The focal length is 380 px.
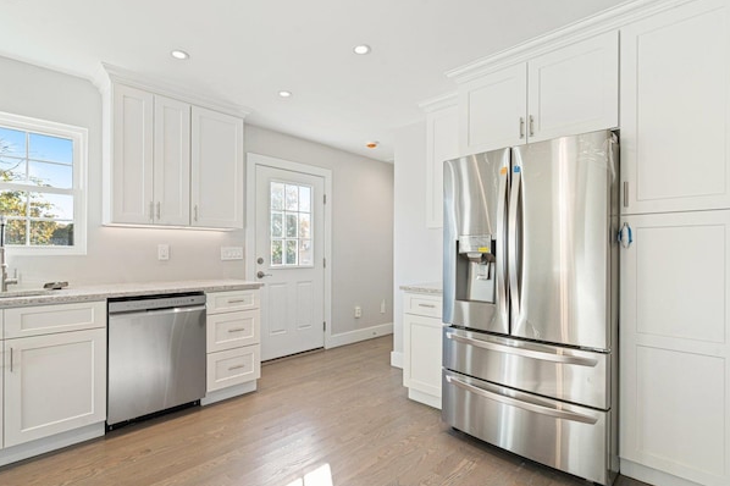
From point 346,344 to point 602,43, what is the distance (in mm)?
3917

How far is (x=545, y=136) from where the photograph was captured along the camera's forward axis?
91.9 inches

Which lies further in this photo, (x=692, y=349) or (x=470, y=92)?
(x=470, y=92)

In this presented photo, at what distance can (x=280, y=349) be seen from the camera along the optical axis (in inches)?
163

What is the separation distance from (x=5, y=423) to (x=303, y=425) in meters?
1.68

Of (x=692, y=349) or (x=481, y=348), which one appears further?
(x=481, y=348)

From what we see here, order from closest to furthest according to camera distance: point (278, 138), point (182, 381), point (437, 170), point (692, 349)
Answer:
point (692, 349)
point (182, 381)
point (437, 170)
point (278, 138)

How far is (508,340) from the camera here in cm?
220

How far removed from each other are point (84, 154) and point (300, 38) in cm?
196

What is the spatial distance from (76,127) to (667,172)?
3.87 meters

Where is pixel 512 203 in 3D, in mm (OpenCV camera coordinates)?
(853, -230, 2192)

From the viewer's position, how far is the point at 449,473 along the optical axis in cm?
205

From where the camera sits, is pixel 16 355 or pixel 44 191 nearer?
pixel 16 355

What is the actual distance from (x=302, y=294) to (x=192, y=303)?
5.46 feet

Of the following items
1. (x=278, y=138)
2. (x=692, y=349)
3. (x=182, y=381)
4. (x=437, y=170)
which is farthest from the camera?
(x=278, y=138)

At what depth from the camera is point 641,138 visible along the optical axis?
1.98m

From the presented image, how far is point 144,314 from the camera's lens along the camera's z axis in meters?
2.59

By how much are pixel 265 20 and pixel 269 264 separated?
2.50 meters

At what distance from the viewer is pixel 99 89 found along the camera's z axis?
293 cm

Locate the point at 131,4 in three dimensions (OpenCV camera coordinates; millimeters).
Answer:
(-1255, -1280, 2010)

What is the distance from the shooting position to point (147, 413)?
102 inches

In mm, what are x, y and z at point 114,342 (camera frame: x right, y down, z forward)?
(-1664, 660, 2460)

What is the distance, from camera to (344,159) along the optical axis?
490 centimetres
